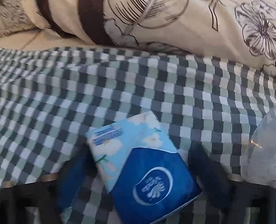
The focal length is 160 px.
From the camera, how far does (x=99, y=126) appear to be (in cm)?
12.7

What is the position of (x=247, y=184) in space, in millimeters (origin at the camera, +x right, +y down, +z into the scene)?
(58, 40, 62)

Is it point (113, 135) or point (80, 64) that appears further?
point (80, 64)

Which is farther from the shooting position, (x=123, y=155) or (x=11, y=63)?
(x=11, y=63)

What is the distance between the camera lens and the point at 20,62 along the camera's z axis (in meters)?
0.18

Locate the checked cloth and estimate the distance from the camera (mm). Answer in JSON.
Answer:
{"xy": [46, 109], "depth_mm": 137}

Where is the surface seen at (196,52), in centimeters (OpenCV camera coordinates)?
(6.1, -6.2, 14.7)

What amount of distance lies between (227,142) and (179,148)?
0.140ft

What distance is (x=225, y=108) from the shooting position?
0.429 feet

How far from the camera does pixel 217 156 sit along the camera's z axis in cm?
10.9

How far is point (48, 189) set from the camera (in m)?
0.06

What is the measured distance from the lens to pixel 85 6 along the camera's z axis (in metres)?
0.14

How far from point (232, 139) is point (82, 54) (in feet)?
0.59

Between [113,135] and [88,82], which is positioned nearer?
[113,135]

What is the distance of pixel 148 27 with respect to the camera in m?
0.14

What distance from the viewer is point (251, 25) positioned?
117mm

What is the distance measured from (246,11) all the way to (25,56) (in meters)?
0.30

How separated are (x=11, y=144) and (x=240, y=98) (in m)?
0.23
